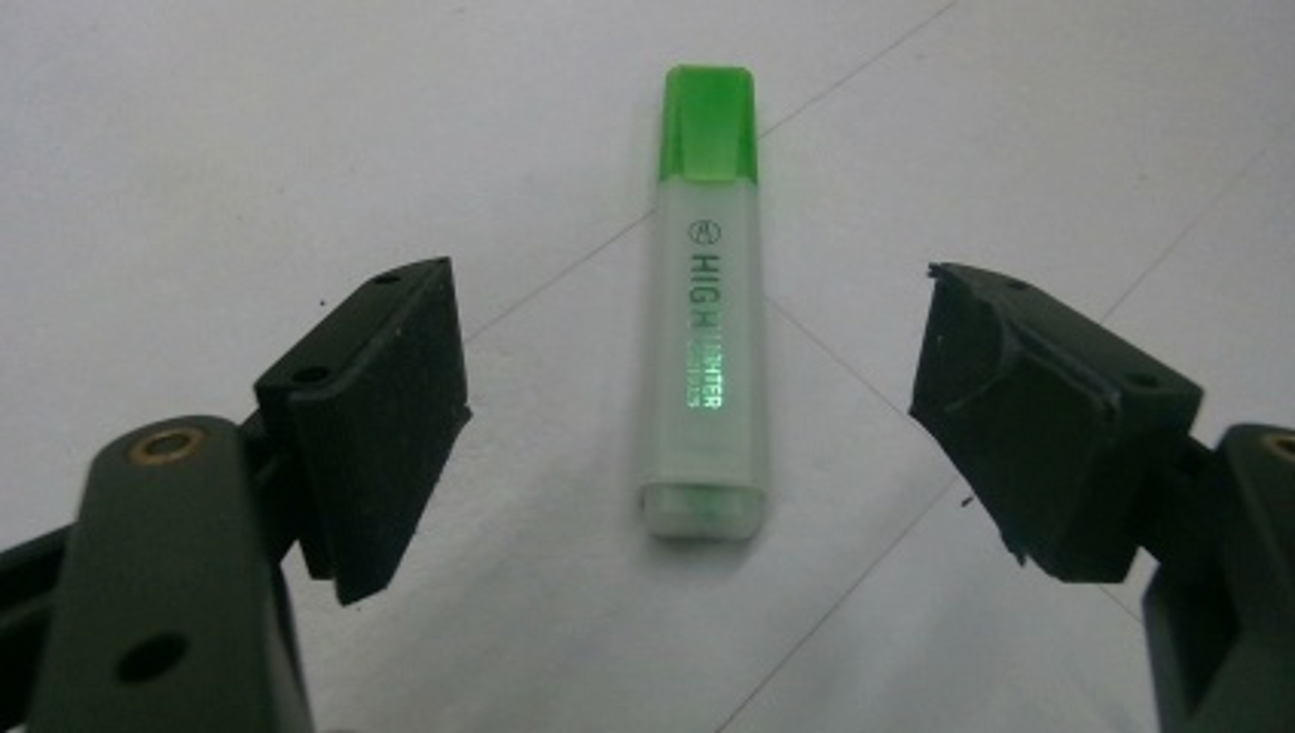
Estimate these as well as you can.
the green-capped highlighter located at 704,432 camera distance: 12.6 cm
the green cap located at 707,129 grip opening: 2.2 cm
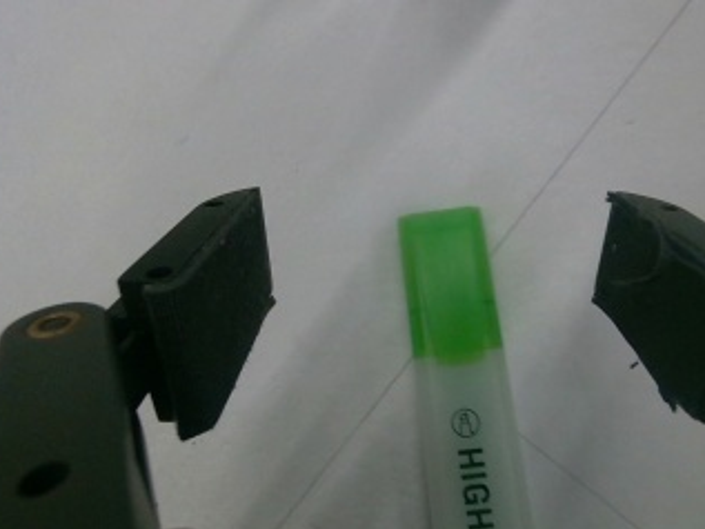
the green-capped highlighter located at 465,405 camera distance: 12.1 cm
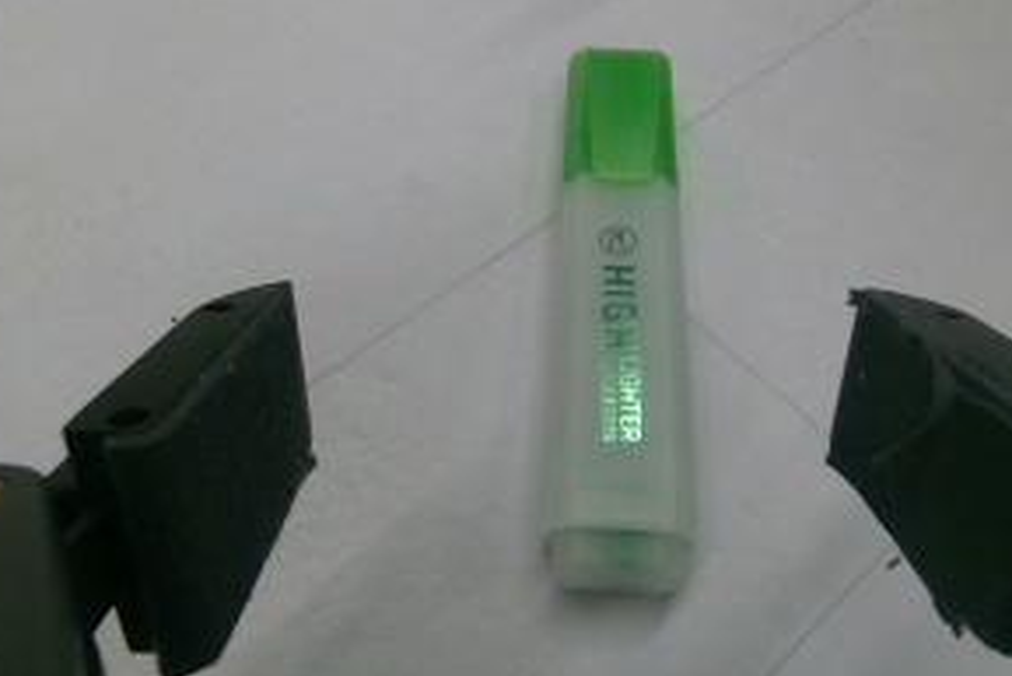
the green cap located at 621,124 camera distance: 16.0 cm
